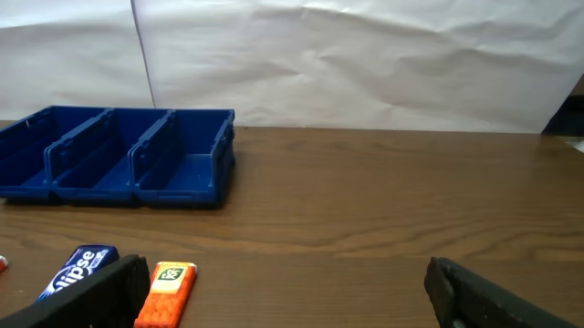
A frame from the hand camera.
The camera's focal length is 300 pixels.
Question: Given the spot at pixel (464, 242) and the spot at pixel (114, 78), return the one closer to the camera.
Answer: The spot at pixel (464, 242)

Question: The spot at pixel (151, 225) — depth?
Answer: Roughly 14.1 in

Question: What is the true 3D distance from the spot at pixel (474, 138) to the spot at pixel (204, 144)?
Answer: Roughly 20.3 in

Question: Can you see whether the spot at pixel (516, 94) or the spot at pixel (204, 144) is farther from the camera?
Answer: The spot at pixel (516, 94)

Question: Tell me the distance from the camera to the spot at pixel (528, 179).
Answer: Roughly 18.4 in

